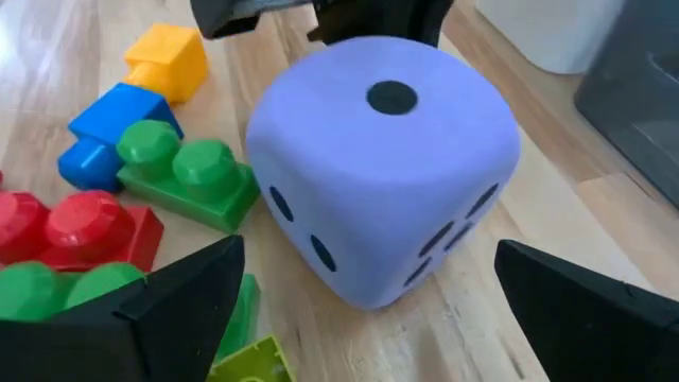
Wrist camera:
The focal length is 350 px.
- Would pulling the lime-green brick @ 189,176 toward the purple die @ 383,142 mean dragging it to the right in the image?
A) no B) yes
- B) yes
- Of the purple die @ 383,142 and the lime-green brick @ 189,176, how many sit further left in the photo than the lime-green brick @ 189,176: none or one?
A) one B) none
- B) none
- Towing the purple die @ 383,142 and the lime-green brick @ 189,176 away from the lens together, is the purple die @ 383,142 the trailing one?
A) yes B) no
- A) yes
